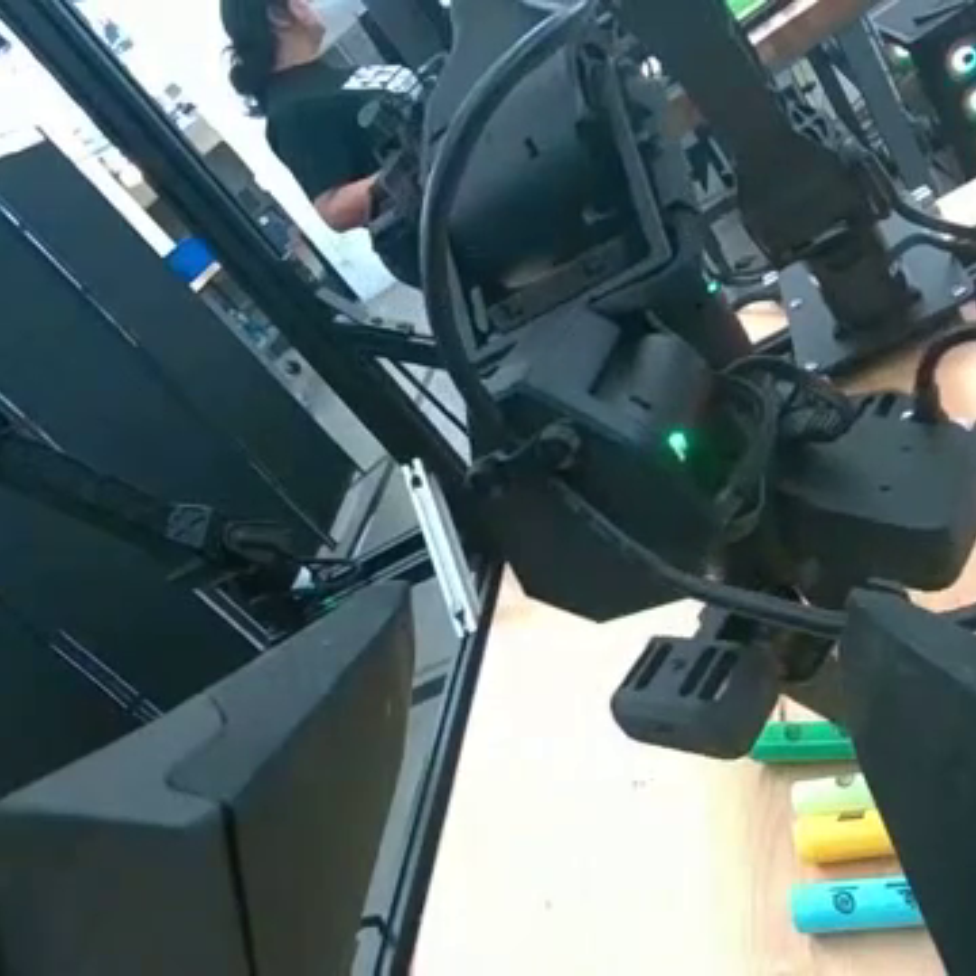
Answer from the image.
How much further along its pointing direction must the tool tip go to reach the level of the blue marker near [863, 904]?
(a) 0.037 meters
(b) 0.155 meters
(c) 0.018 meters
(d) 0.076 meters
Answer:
b
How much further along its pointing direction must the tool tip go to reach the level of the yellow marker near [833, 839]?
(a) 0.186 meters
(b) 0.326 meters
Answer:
a
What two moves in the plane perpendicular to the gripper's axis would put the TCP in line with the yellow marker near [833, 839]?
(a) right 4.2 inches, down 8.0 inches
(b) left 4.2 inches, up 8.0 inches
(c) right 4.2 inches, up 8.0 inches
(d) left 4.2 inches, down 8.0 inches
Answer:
a
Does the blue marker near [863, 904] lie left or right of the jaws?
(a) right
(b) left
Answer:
a
